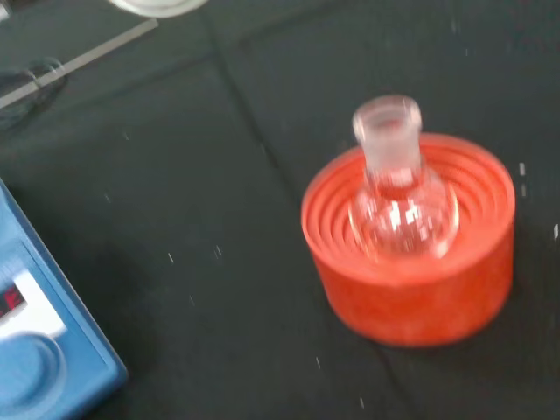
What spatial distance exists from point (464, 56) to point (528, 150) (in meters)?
0.113

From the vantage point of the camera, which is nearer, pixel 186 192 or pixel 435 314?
pixel 435 314

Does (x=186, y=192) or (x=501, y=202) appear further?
(x=186, y=192)

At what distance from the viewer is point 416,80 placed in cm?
39.0

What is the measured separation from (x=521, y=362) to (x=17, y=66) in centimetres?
58.6

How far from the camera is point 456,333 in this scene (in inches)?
9.44

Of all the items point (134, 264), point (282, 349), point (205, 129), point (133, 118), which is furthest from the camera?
point (133, 118)

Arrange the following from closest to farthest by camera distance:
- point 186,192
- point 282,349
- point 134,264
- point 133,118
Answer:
point 282,349 < point 134,264 < point 186,192 < point 133,118

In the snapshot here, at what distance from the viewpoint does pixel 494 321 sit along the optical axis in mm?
246

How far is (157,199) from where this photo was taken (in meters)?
0.373

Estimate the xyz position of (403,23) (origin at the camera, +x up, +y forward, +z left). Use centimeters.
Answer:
(15.7, 45.1, -10.1)

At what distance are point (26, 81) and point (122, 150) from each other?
0.708 ft

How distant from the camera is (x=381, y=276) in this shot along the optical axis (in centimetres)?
22.1

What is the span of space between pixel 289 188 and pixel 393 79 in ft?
0.414

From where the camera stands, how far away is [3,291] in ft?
0.887

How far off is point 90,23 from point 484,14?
17.31 inches

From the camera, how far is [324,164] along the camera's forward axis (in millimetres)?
354

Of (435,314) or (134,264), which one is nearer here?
(435,314)

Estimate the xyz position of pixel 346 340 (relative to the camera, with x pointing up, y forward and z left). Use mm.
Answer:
(-63, 258, -31)

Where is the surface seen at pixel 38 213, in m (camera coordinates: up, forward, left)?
(-0.002, 0.397, 0.180)

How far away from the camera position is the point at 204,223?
34.3 cm

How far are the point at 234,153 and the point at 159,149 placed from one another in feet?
0.221

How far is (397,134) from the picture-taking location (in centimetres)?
20.8
